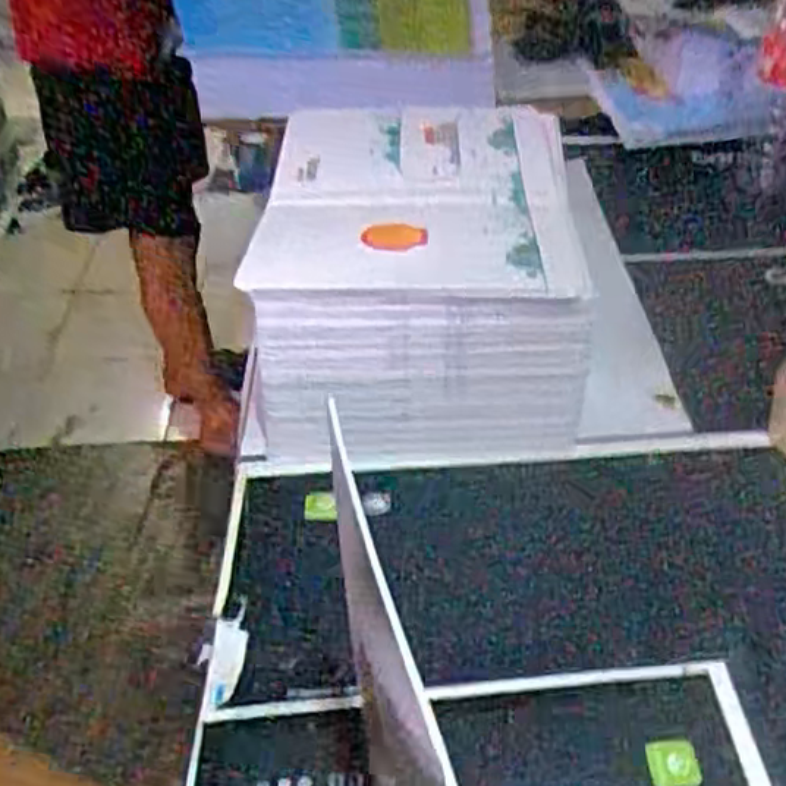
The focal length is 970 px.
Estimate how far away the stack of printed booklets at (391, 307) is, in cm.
75.3
